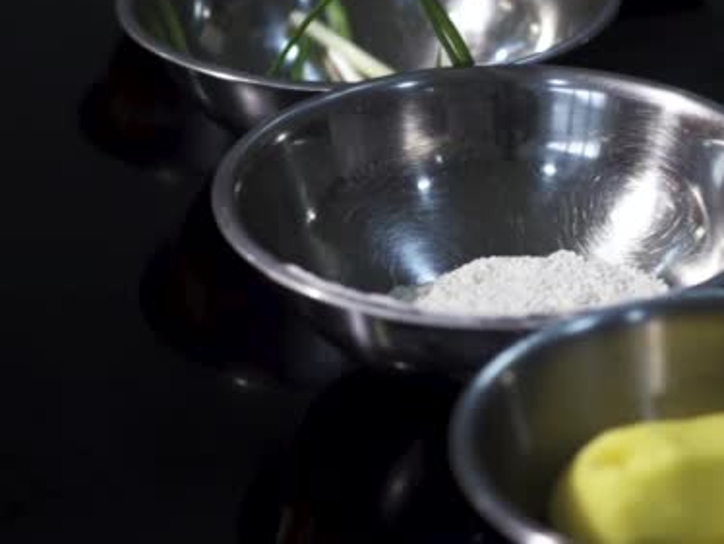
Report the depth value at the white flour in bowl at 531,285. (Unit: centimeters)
The white flour in bowl at 531,285 has a depth from the camera of 104.0 cm.
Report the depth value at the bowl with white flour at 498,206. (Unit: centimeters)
The bowl with white flour at 498,206 has a depth from the camera of 111.7 cm.
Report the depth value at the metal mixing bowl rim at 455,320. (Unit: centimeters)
The metal mixing bowl rim at 455,320 has a depth from the camera of 92.8 cm.
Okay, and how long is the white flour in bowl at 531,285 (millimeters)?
At full length, the white flour in bowl at 531,285 measures close to 103 mm.
